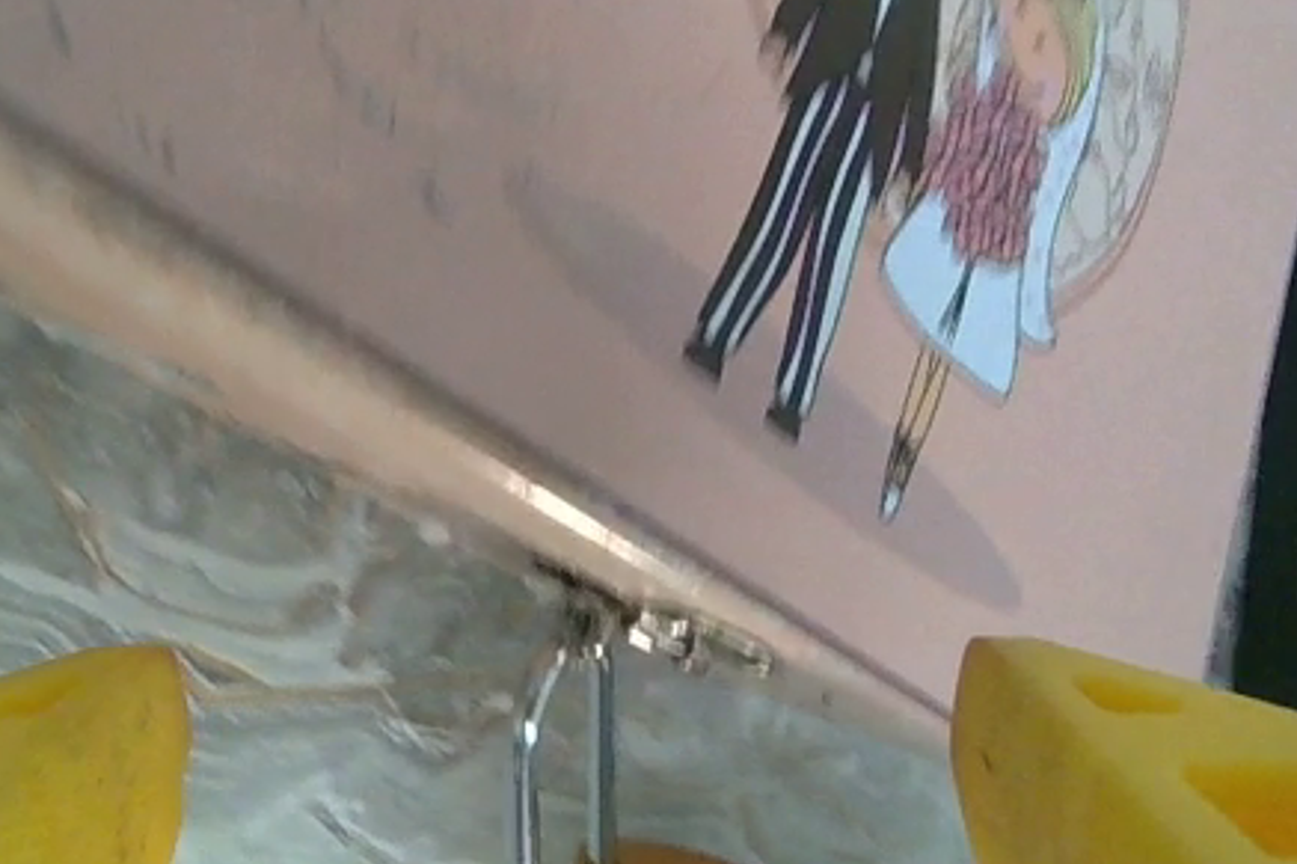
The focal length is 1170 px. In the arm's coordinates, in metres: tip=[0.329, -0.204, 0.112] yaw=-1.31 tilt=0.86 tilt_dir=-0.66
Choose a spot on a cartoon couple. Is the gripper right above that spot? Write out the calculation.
Cartoon couple: at (974, 185)
Going straight down, the gripper lands at: (114, 537)
Error right in the picture: about 0.077 m
Error up in the picture: about 0.047 m
Picture right, in the arm's axes = (cos(yaw), sin(yaw)) = (cos(-1.31), sin(-1.31)) = (0.258, -0.966)
Picture up, in the arm's axes = (-sin(yaw), cos(yaw)) = (0.966, 0.258)
Move = error right * picture right + error up * picture up = 0.077 * (0.258, -0.966) + 0.047 * (0.966, 0.258) = (0.065, -0.062) m
Goal = tip + move = (0.329, -0.204) + (0.065, -0.062) = (0.394, -0.266) m
Distance to move = sqrt(0.065^2 + (-0.062)^2) = 0.090 m
Lined up (within 0.02 m)? 0.090 >= 0.02, so no
